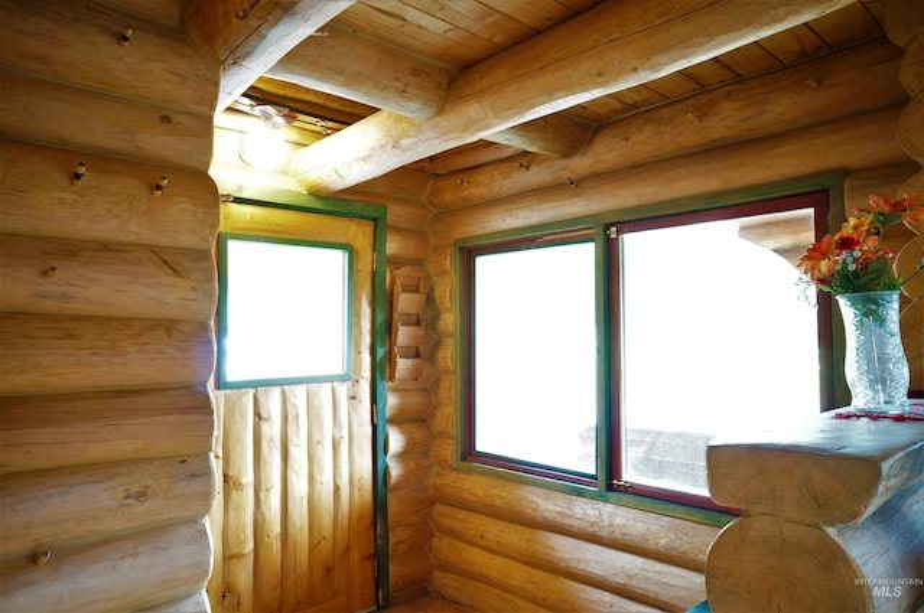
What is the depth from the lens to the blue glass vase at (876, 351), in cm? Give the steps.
Opposite edges: (868, 292), (882, 413)
Physical span parallel to the image plane ≈ 35.3 cm
Apparent span = √((882 − 868)² + (413 − 292)²) = 122 px
Focal length ≈ 600 px
Depth = focal length × physical span ÷ apparent span = 600 × 35.3 ÷ 122 = 173.6 cm
